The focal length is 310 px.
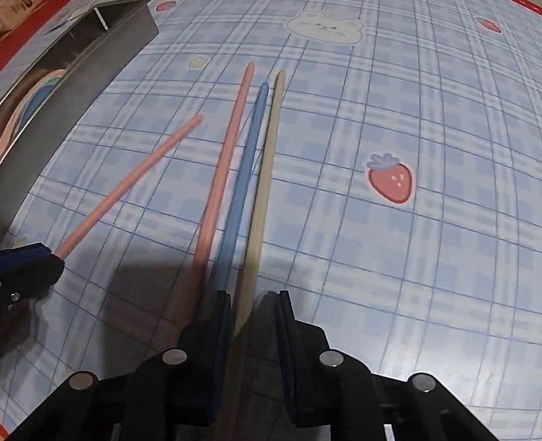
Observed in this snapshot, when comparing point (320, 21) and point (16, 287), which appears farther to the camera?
point (320, 21)

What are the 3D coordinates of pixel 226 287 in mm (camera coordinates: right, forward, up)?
(-20, 136, -30)

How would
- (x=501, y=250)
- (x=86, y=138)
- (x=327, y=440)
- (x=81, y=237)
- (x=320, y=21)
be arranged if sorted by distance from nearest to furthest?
(x=327, y=440) → (x=501, y=250) → (x=81, y=237) → (x=86, y=138) → (x=320, y=21)

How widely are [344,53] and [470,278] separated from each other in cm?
17.0

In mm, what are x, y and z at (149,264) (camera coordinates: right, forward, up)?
(-61, 147, -22)

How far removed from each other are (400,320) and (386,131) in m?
0.104

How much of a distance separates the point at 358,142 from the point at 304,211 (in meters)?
0.052

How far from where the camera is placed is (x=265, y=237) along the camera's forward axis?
146 mm

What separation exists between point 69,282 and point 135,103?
0.135 meters

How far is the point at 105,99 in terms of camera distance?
209 mm

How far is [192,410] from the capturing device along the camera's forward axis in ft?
0.202

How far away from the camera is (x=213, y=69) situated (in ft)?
0.667

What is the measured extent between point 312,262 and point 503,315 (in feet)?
0.339

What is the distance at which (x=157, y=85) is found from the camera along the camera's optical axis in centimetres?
20.5

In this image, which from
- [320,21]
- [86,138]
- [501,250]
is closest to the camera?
[501,250]

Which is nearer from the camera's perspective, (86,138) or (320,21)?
(86,138)

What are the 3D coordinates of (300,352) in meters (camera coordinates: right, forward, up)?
(0.009, 0.083, -0.038)

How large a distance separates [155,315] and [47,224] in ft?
0.352

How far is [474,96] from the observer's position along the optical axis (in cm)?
17.0

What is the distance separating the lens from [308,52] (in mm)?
200

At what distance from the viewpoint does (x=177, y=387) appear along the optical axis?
0.067m

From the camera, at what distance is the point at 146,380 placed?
64 mm

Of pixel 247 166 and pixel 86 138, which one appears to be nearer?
pixel 247 166
